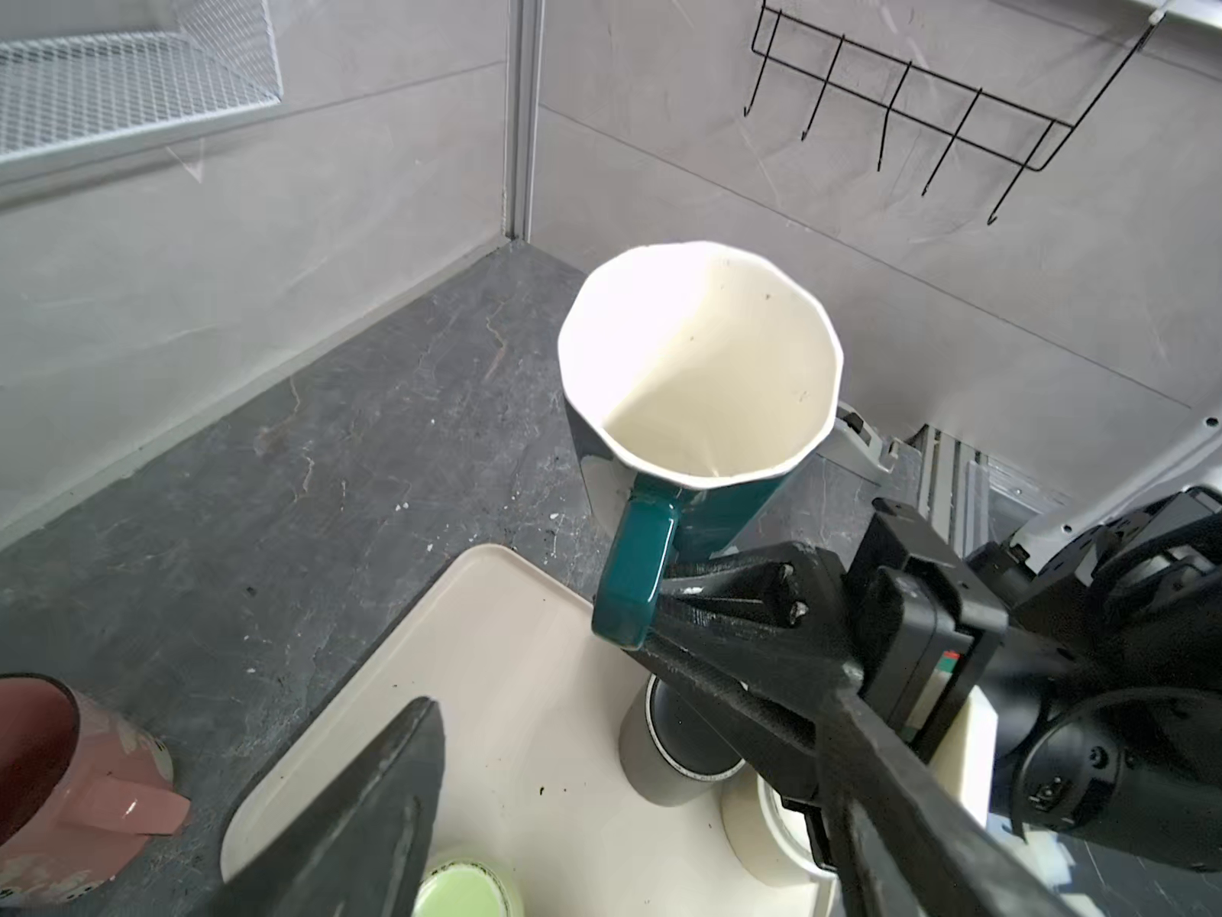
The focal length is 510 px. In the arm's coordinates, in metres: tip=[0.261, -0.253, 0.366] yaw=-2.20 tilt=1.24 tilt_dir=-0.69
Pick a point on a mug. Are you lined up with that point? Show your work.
Mug: pixel (699, 365)
Spot straight below the gripper: (544, 901)
Error right in the image ~ 0.031 m
Error up in the image ~ 0.125 m
Image right, in the arm's axes = (cos(yaw), sin(yaw)) = (cos(-2.20), sin(-2.20)) = (-0.589, -0.808)
Image up, in the arm's axes = (-sin(yaw), cos(yaw)) = (0.808, -0.589)
Move = error right * image right + error up * image up = 0.031 * (-0.589, -0.808) + 0.125 * (0.808, -0.589) = (0.083, -0.099) m
Goal = tip + move = (0.261, -0.253) + (0.083, -0.099) = (0.344, -0.352) m
Length of the move = sqrt(0.083**2 + (-0.099)**2) = 0.129 m
Lined up (within 0.02 m)? 0.129 >= 0.02, so no
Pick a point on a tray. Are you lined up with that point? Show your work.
Tray: pixel (470, 604)
Spot straight below the gripper: (544, 901)
Error right in the image ~ -0.086 m
Error up in the image ~ 0.188 m
Image right, in the arm's axes = (cos(yaw), sin(yaw)) = (cos(-2.20), sin(-2.20)) = (-0.589, -0.808)
Image up, in the arm's axes = (-sin(yaw), cos(yaw)) = (0.808, -0.589)
Move = error right * image right + error up * image up = -0.086 * (-0.589, -0.808) + 0.188 * (0.808, -0.589) = (0.203, -0.041) m
Goal = tip + move = (0.261, -0.253) + (0.203, -0.041) = (0.464, -0.294) m
Length of the move = sqrt(0.203**2 + (-0.041)**2) = 0.207 m
Lined up (within 0.02 m)? 0.207 >= 0.02, so no
